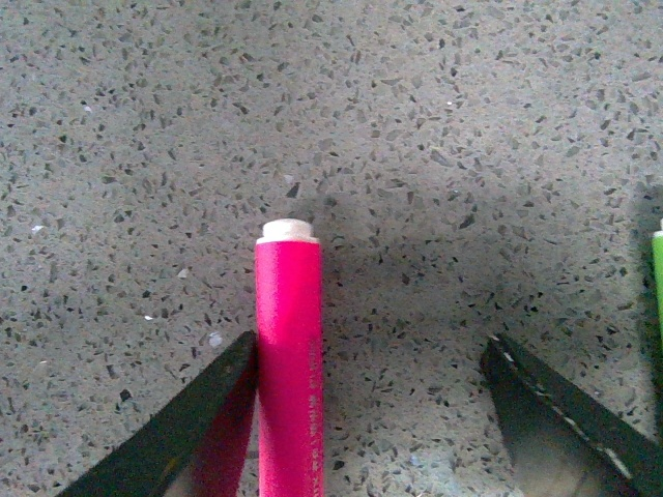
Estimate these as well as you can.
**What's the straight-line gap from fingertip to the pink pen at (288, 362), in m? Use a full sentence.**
The gap from the gripper tips to the pink pen at (288, 362) is around 0.020 m.

